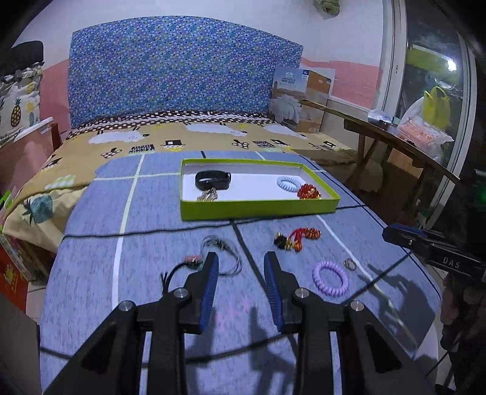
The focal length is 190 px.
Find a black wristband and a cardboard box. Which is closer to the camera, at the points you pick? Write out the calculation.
Black wristband: pixel (218, 180), depth ≈ 32.1 cm
Cardboard box: pixel (292, 85), depth ≈ 116.8 cm
Compare the depths: 32.1 < 116.8
Answer: black wristband
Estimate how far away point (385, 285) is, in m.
0.20
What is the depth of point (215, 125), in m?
1.08
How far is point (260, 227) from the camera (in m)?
0.27
